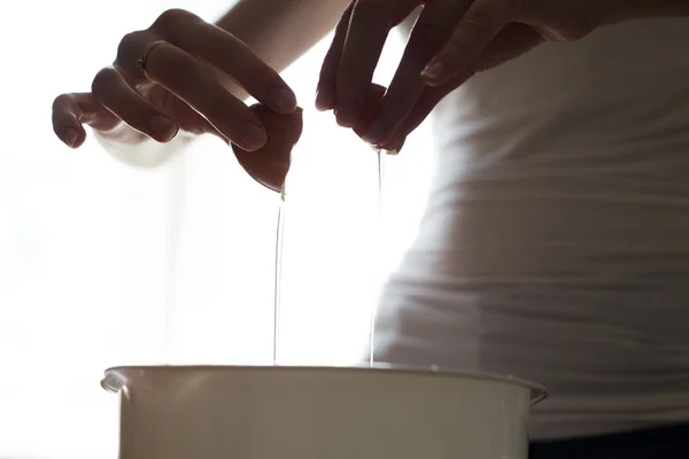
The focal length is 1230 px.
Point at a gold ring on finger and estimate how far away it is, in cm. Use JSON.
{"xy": [146, 57], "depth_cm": 63.8}
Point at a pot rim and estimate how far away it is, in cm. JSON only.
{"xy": [432, 370], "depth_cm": 50.7}
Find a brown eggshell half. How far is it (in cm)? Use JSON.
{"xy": [273, 148], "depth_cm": 62.5}
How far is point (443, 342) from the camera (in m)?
0.695
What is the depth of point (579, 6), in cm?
57.9
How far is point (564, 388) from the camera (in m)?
0.649
